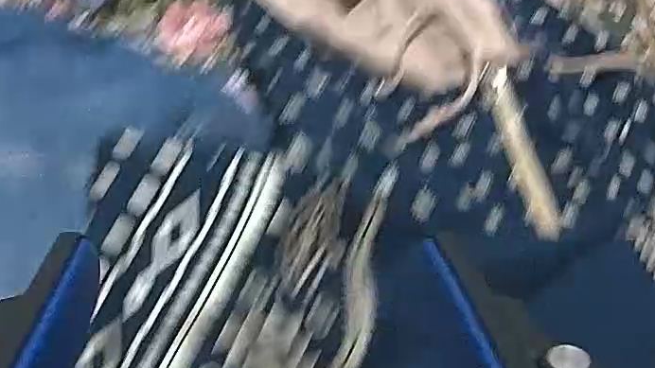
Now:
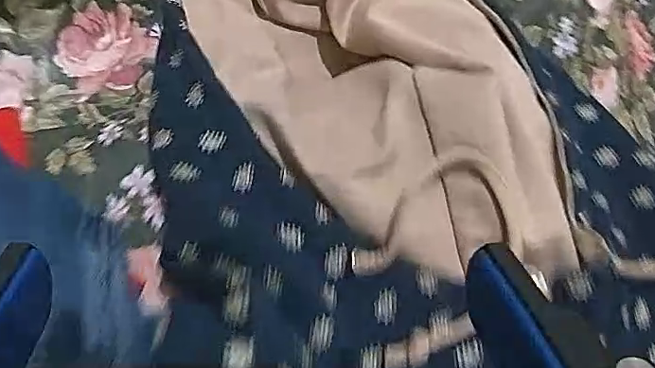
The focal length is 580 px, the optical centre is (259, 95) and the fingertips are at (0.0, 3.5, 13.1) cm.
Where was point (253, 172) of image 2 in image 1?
[307, 55]
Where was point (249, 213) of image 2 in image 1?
[309, 76]
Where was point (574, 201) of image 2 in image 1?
[511, 36]
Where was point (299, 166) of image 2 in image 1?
[333, 48]
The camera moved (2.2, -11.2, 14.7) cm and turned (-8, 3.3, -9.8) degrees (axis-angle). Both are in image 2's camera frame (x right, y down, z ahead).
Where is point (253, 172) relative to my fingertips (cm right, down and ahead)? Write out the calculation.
Same point in image 1: (307, 55)
Lens distortion: small
Corrected for the turn = (307, 55) rotated by (8, -3.3, 9.8) degrees = (287, -21)
Parallax in y = -21 - 172 = -193 px
Pixels from centre = -21 - 95 = -116 px
Depth = (focal length × move down - pixels from centre × move ahead) / parallax = (580 × (-11.2) - (-116) × 14.7) / (-193) = (-6496 - (-1705.2)) / (-193) = -4790.8 / (-193) = 24.8 cm
Right of the camera = (x - centre x) × depth / focal length = (253 - 259) × 24.8 / 580 = -0.3 cm
Down from the camera = (y - centre y) × depth / focal length = (172 - 95) × 24.8 / 580 = 3.3 cm
Offset = (right, down, depth) - fingertips = (-0.3, 3.3, 24.8) - (0.0, 3.5, 13.1) = (-0.3, -0.2, 11.7) cm
If I closed now, would that point be between the fingertips? no
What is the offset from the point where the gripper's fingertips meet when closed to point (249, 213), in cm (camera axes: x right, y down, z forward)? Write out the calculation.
Same point in image 1: (309, 76)
Lens distortion: small
Corrected for the turn = (309, 76) rotated by (8, -3.3, 9.8) degrees = (286, 1)
Parallax in y = 1 - 213 = -212 px
Pixels from centre = 1 - 95 = -94 px
Depth = (focal length × move down - pixels from centre × move ahead) / parallax = (580 × (-11.2) - (-94) × 14.7) / (-212) = (-6496 - (-1381.8)) / (-212) = -5114.2 / (-212) = 24.1 cm
Right of the camera = (x - centre x) × depth / focal length = (249 - 259) × 24.1 / 580 = -0.4 cm
Down from the camera = (y - centre y) × depth / focal length = (213 - 95) × 24.1 / 580 = 4.9 cm
Offset = (right, down, depth) - fingertips = (-0.4, 4.9, 24.1) - (0.0, 3.5, 13.1) = (-0.4, 1.4, 11.0) cm
If I closed now, would that point be between the fingertips? no
